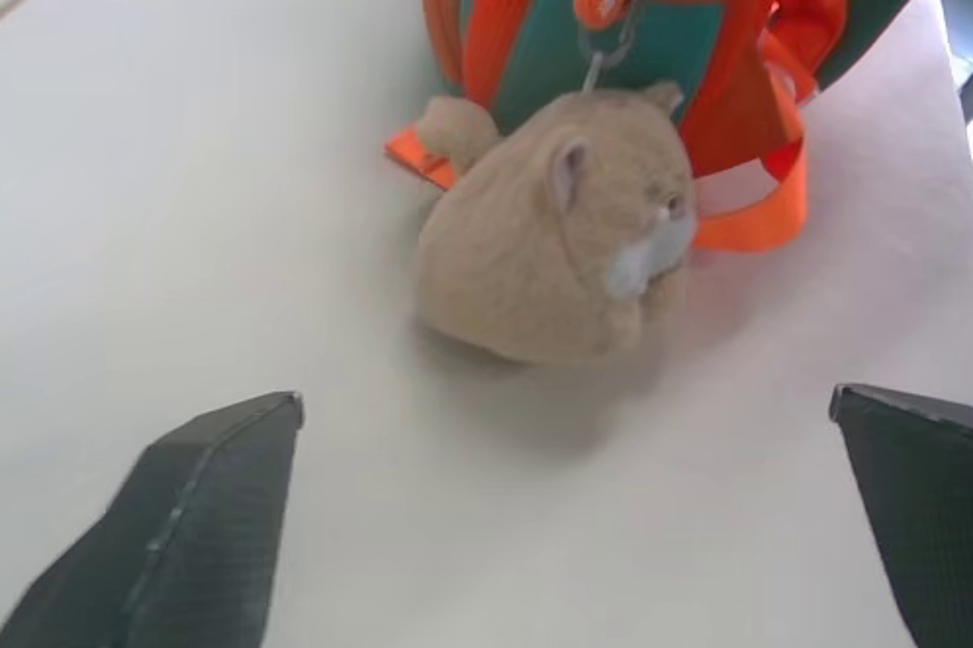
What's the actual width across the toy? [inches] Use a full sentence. Edge to edge, the toy spans 2.7 in.
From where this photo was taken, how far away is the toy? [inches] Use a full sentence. Looking through the camera, the toy is about 7.1 in away.
